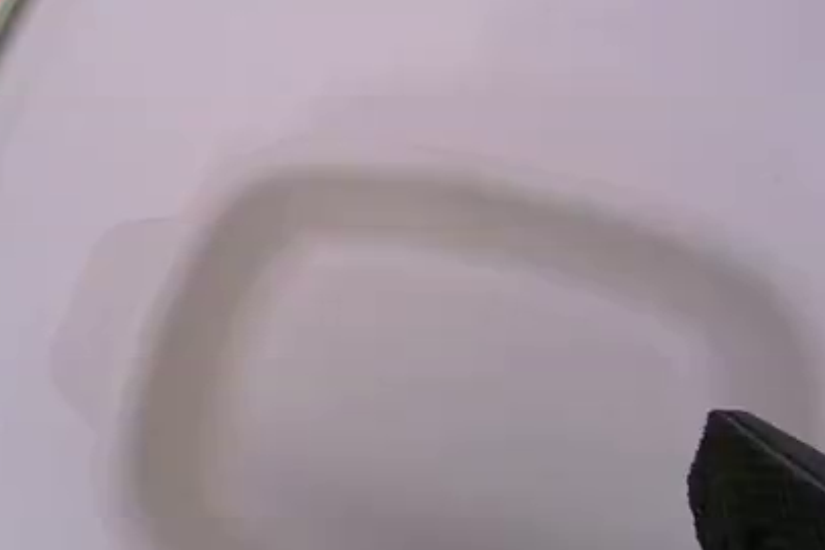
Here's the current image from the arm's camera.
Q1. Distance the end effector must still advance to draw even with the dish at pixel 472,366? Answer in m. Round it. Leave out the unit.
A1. 0.13

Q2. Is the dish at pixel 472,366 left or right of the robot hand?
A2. right

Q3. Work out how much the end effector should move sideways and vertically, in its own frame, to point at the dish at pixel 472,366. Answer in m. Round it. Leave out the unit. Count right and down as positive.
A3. (0.05, 0.10)

